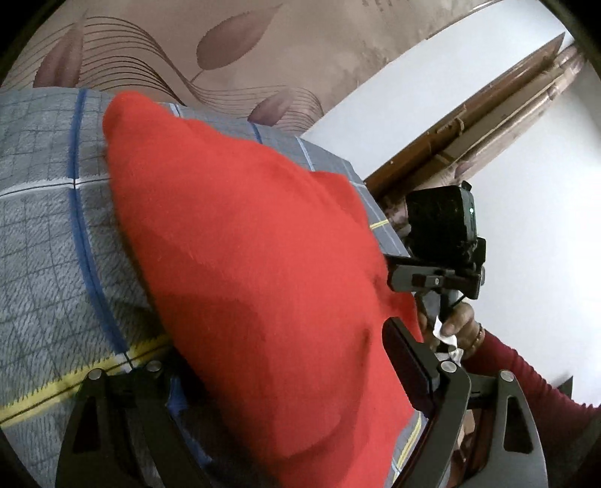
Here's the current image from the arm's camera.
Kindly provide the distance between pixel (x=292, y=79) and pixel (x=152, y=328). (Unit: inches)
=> Around 11.9 inches.
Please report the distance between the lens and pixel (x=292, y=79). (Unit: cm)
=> Roughly 23.3 centimetres from the viewpoint.
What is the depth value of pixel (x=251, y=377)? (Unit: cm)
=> Somewhere near 7.7 centimetres.
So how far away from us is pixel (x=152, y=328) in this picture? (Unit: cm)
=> Estimated at 9.1 centimetres.
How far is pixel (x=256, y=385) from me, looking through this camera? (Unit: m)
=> About 0.076 metres from the camera.
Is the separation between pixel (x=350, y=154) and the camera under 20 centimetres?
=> no
